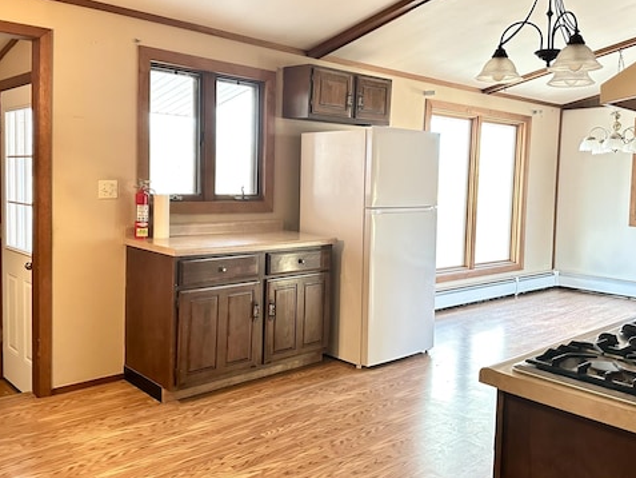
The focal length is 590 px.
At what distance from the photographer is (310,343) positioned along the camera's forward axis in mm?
4122

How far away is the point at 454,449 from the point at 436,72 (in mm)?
3697

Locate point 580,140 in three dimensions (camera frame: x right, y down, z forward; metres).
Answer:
(3.24, -1.21, 7.11)

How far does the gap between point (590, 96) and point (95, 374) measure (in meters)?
6.28

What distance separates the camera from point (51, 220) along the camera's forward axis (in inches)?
136

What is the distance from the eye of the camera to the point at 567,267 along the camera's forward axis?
293 inches

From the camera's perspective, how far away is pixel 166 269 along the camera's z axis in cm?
340

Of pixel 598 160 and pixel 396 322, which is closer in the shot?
pixel 396 322

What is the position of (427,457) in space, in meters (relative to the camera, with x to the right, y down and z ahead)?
(0.54, 1.06, 2.89)

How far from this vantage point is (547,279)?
7.29 metres

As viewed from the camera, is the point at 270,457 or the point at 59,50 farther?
the point at 59,50

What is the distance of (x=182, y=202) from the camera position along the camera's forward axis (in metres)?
4.00

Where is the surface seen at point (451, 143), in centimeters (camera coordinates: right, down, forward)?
(142, -102, 620)

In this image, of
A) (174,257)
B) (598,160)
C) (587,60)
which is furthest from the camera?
(598,160)

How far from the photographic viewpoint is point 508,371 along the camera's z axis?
4.84ft

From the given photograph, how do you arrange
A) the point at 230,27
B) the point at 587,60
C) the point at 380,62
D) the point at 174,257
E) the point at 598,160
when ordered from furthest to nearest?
the point at 598,160
the point at 380,62
the point at 230,27
the point at 174,257
the point at 587,60

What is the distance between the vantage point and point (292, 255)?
392 cm

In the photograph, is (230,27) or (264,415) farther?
(230,27)

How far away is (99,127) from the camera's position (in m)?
3.59

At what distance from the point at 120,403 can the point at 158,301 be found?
2.06 ft

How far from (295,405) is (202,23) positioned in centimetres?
252

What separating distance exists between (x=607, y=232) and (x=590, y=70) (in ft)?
16.6

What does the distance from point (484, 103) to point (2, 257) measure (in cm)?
483
